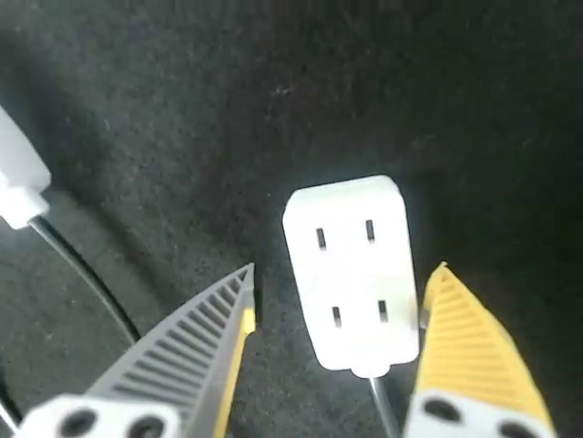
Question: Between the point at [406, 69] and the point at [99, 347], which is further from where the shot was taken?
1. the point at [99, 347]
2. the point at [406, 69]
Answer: 1

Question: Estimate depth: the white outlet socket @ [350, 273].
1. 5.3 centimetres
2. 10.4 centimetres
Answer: 2

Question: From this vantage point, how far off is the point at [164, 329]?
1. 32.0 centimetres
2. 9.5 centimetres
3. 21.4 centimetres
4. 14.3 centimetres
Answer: 2

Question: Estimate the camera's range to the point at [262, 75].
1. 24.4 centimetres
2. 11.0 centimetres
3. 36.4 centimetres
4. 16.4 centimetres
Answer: 2

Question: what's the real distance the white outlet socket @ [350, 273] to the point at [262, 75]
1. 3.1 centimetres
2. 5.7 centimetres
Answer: 2

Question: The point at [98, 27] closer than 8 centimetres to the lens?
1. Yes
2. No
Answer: 2

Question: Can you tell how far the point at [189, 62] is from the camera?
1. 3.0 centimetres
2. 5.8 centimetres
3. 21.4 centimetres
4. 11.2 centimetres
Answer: 4

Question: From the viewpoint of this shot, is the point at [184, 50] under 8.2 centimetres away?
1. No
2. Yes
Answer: 1

